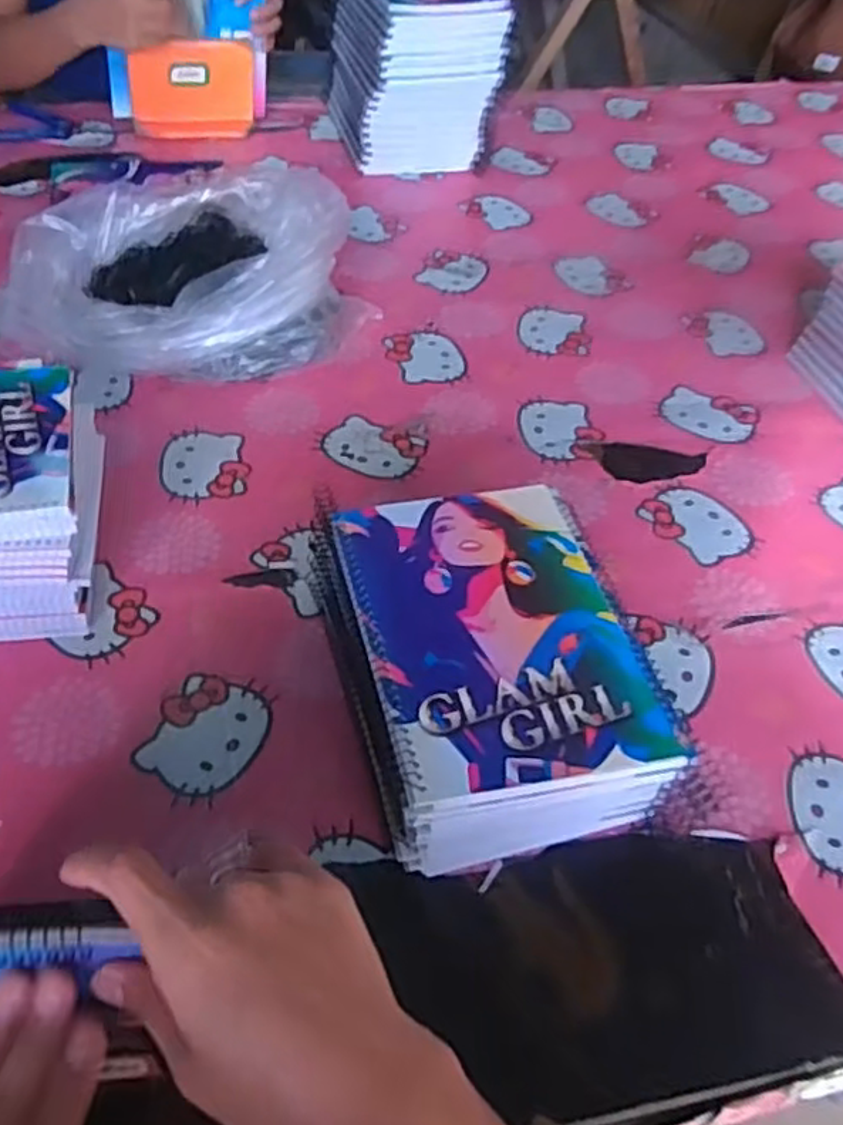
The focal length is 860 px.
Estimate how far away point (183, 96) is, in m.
1.087
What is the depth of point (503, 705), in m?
0.466
